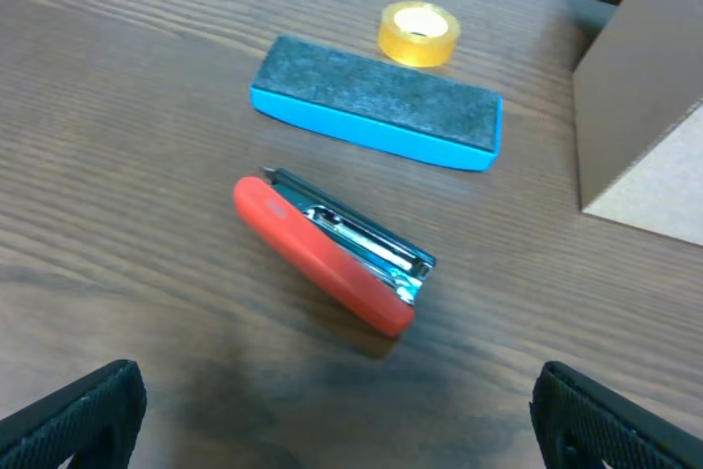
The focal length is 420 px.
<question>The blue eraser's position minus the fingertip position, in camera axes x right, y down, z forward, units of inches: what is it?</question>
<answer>1.0, -4.2, 5.7</answer>
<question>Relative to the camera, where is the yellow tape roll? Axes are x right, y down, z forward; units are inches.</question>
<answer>2.4, -5.8, 11.9</answer>
